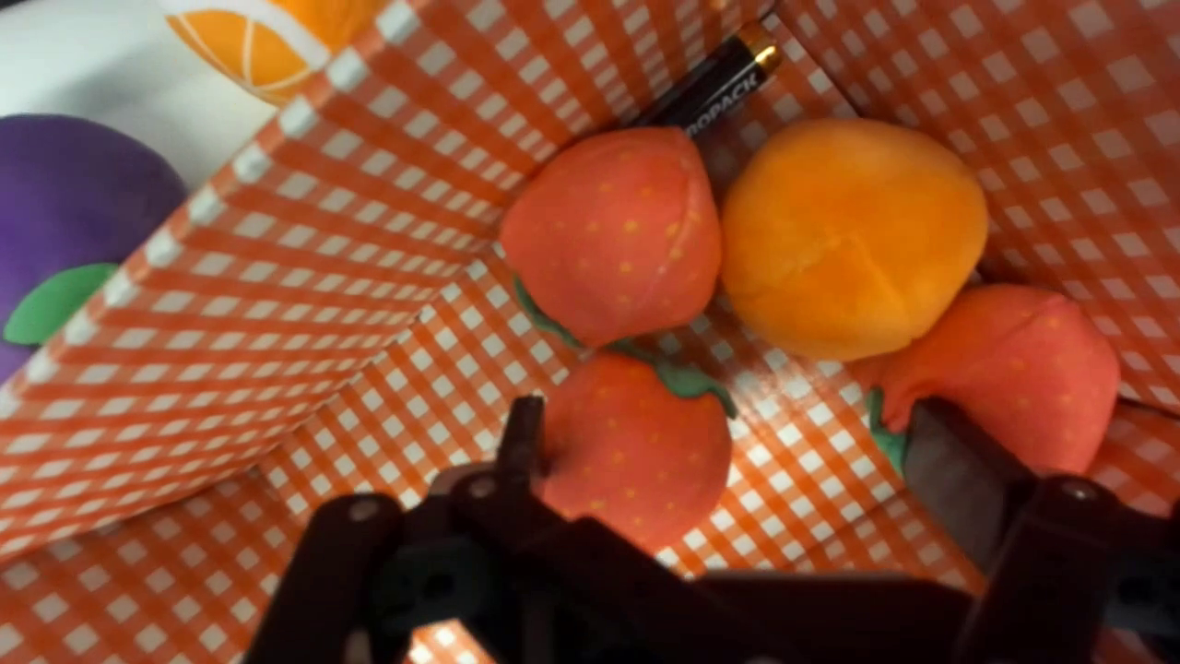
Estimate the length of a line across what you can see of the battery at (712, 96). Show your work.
Physical size ~ 1.4 cm
Edges: (690, 71), (725, 111)
Size in pixels = sqrt((725 - 690)**2 + (111 - 71)**2) = 53 px
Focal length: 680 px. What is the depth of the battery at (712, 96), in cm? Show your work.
Depth = focal length * physical size / size in pixels = 680 * 1.4 / 53 = 18.0 cm
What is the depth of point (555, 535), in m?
0.095
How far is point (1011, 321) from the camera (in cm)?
14.8
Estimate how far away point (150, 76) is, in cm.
20.7
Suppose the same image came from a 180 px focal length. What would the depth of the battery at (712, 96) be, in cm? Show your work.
Depth = focal length * physical size / size in pixels = 180 * 1.4 / 53 = 4.8 cm
